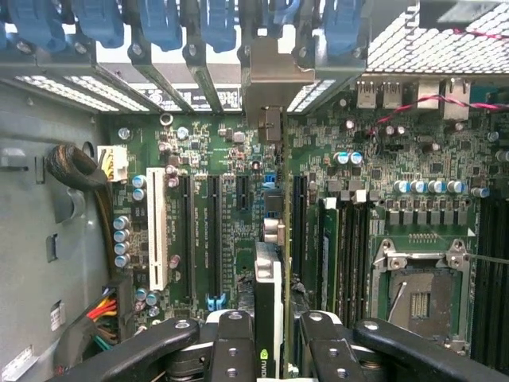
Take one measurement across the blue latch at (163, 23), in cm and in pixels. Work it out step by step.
True size ≈ 1.2 cm
Edge pixels: (142, 27), (178, 21)
Size in the image = √((178 - 142)² + (27 - 21)²) = 36 px
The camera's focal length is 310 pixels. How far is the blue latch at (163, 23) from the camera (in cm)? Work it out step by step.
Depth = focal length × true size / size in the image = 310 × 1.2 / 36 = 10.3 cm
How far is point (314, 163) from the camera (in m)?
0.229
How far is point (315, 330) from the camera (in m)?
0.097
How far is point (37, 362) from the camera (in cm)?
15.7
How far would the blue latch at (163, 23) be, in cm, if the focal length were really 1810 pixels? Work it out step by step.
Depth = focal length × true size / size in the image = 1810 × 1.2 / 36 = 60.3 cm
